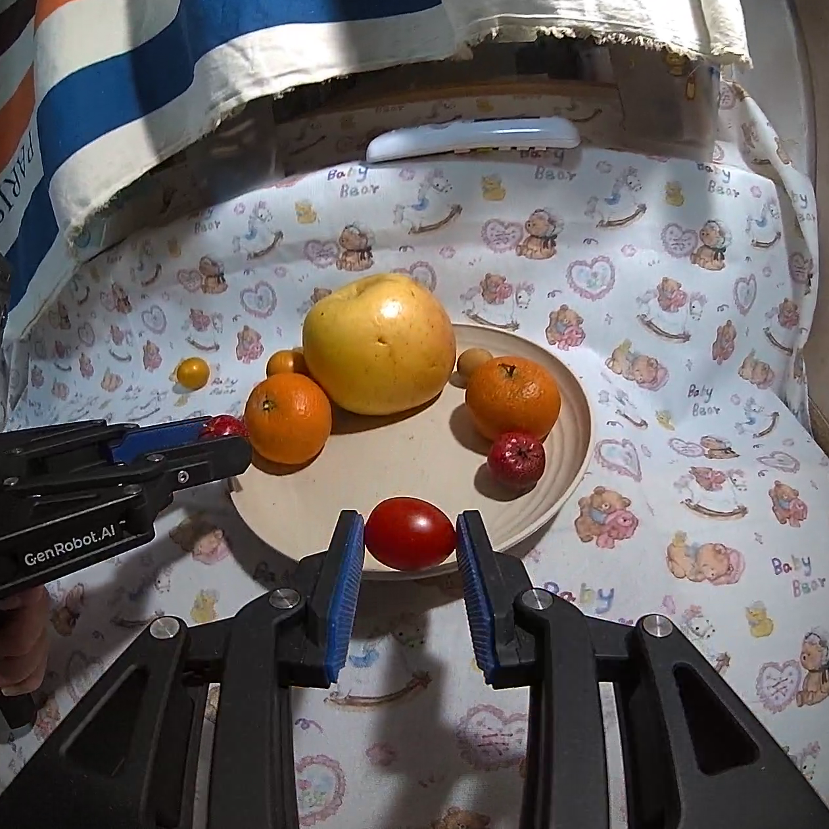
Query: I need the 3D location of the yellow apple in the camera's coordinate frame (x right, y up, z forward). What is it in inches?
Result: -0.6, 1.5, 7.9
